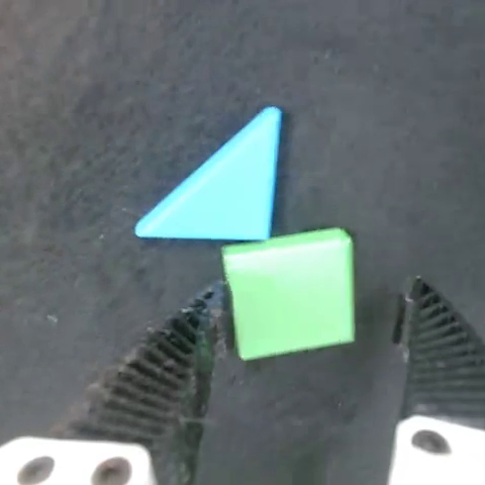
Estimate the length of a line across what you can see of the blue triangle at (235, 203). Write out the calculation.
Physical size ≈ 2.6 cm
Opposite edges: (201, 165), (267, 238)
Size in pixels = √((267 - 201)² + (238 - 165)²) = 98 px
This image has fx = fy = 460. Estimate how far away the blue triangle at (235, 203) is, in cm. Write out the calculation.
Distance from the camera = focal length · physical size / size in pixels = 460 · 2.6 / 98 = 12.2 cm
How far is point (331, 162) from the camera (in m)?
0.129
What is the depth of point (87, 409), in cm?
8.4
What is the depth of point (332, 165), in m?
0.129
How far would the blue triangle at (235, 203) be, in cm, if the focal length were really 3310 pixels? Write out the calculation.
Distance from the camera = focal length · physical size / size in pixels = 3310 · 2.6 / 98 = 87.8 cm
